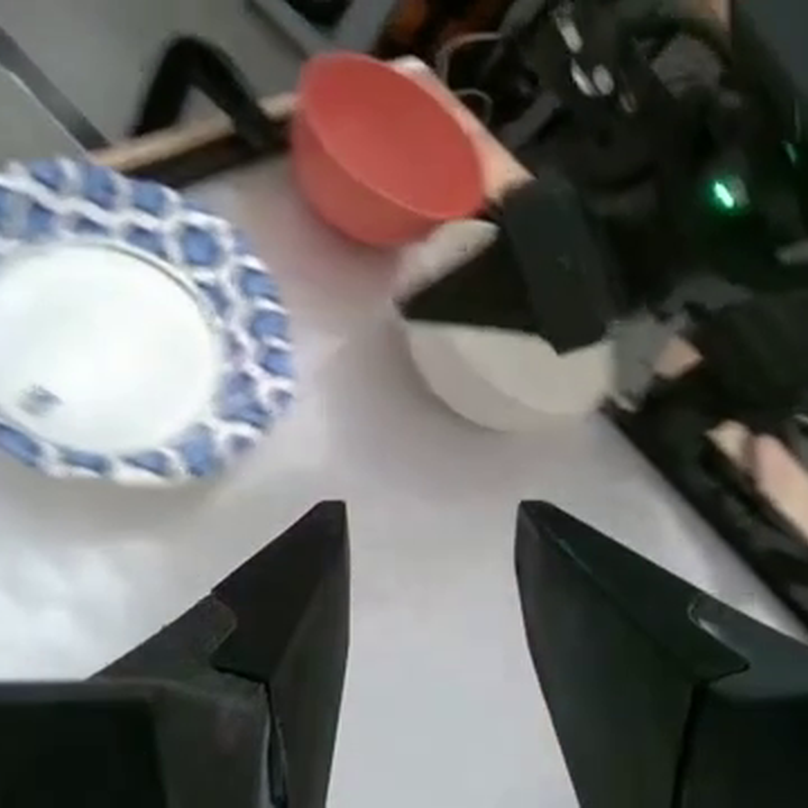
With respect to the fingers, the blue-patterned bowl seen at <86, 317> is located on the left.
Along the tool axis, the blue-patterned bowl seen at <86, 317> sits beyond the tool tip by 0.280 metres.
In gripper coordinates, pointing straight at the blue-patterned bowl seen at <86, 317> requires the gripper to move down.
